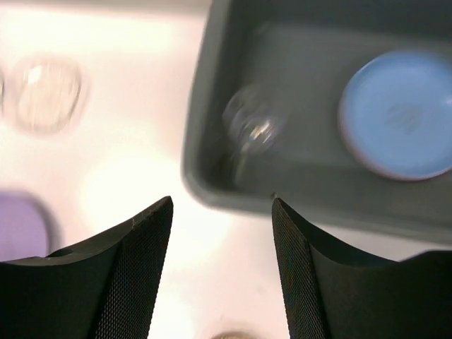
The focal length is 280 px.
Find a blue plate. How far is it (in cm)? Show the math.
Pixel: (396, 109)
Edge pixels: (395, 51), (395, 178)
Size in pixels = 178 - 51 = 127 px
Real size ≈ 20.2 cm
Distance from the camera = focal length · real size / size in pixels = 280 · 20.2 / 127 = 44.5 cm
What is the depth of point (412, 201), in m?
0.420
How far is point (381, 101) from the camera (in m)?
0.443
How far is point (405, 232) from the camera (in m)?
0.288
